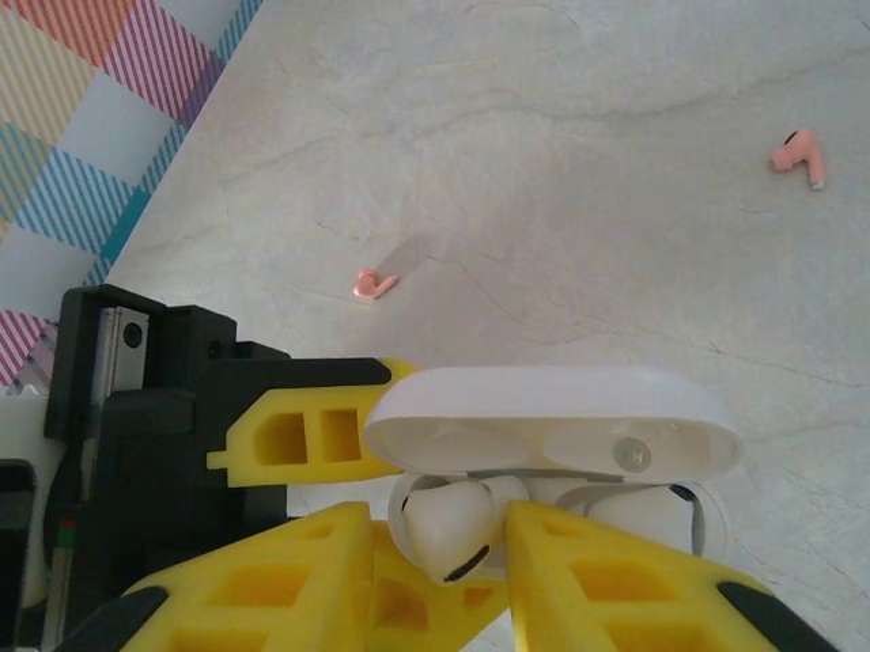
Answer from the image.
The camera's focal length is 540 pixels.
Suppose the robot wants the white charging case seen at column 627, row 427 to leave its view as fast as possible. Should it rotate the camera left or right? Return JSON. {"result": "left"}
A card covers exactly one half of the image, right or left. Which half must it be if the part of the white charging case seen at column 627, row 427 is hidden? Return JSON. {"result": "right"}
